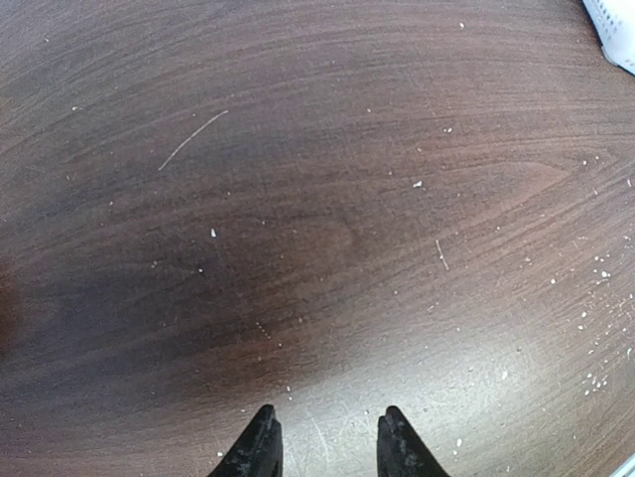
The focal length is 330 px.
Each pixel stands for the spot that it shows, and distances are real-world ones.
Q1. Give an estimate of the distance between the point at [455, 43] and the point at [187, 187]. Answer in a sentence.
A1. The real-world distance between the point at [455, 43] and the point at [187, 187] is approximately 22.4 cm.

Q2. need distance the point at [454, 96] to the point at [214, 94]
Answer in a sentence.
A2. The distance separating the point at [454, 96] and the point at [214, 94] is roughly 16.2 cm.

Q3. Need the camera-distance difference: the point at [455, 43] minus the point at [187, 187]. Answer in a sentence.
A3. Along the optical axis, the point at [455, 43] is offset behind the point at [187, 187] by 3.5 cm.

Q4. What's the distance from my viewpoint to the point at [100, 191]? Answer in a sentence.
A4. Relative to the camera, the point at [100, 191] sits at a depth of 17.5 cm.

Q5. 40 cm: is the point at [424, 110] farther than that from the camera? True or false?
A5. false

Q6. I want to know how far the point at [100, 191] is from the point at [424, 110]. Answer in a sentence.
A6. Taking depth into account, the point at [100, 191] and the point at [424, 110] are 21.5 cm apart.

